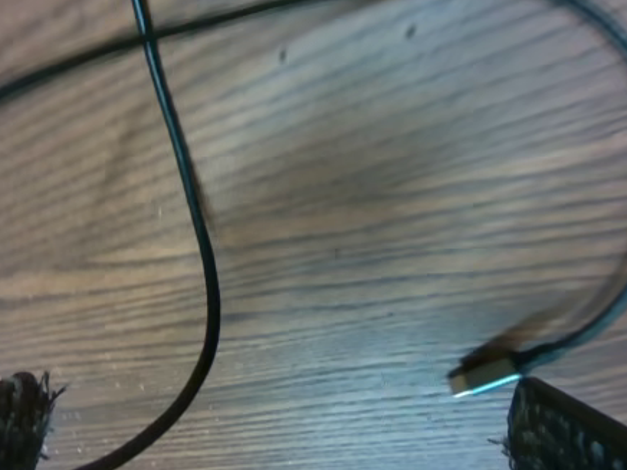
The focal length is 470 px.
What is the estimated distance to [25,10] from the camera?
0.190m

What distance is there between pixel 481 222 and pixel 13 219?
8.23 inches

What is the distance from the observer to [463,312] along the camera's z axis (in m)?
0.195

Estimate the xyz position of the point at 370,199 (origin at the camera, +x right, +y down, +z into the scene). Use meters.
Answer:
(0.022, -0.014, 0.189)

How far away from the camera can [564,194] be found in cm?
18.0

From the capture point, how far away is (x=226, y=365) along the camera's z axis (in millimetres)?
214

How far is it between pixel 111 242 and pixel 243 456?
0.120 metres

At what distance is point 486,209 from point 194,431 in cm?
16.9

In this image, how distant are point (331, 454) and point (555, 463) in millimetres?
150

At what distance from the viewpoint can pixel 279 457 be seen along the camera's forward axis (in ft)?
0.727

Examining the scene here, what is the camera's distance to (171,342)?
0.215m

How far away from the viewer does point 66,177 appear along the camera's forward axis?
0.204 m

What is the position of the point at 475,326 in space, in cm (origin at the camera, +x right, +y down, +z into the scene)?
(6.6, 3.8, 19.6)

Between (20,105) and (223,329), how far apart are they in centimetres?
13.6

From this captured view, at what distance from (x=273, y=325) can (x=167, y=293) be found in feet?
0.167

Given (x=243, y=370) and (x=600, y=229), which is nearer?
(x=600, y=229)

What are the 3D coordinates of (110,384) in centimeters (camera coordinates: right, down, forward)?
(-10.1, 7.4, 22.5)

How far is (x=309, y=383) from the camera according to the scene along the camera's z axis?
211 millimetres

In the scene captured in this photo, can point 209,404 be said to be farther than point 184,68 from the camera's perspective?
Yes

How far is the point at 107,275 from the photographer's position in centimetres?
21.2
